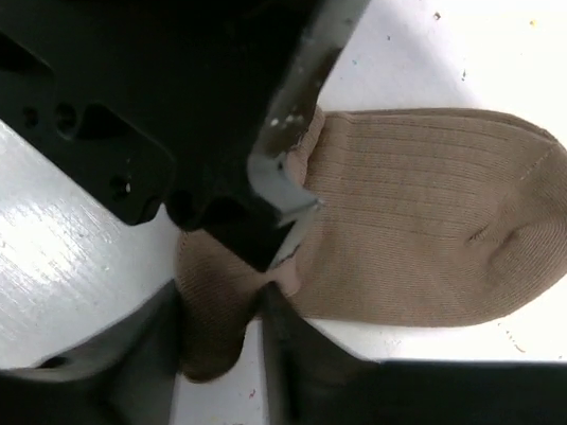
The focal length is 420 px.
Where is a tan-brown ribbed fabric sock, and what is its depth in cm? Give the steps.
Pixel: (438, 230)
Edge pixels: (344, 114), (388, 323)
Size in the image = √((388 - 344)² + (323 - 114)²) = 214 px
Actual size ≈ 8.1 cm
Distance from the camera = focal length · actual size / size in the image = 420 · 8.1 / 214 = 15.9 cm
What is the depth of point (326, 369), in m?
0.071
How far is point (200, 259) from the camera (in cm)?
12.9
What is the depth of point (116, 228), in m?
0.150
